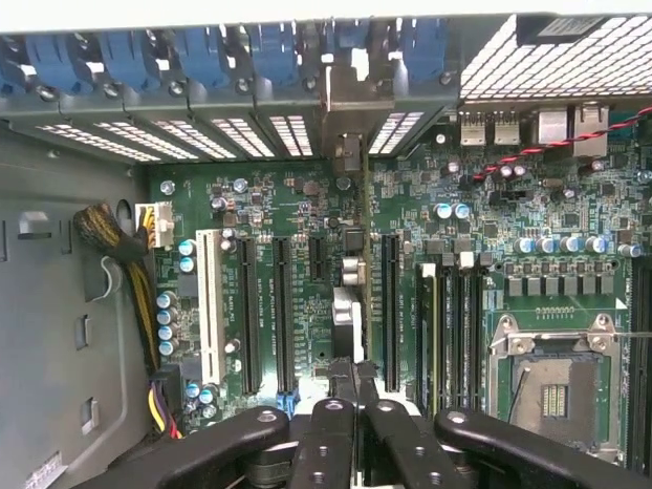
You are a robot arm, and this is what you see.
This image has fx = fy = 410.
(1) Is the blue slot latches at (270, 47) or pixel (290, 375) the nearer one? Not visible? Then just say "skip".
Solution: The blue slot latches at (270, 47)
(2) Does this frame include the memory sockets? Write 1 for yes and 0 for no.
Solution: 1
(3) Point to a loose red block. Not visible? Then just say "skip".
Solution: skip
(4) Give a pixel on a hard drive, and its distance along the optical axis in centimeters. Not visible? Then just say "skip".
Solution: skip
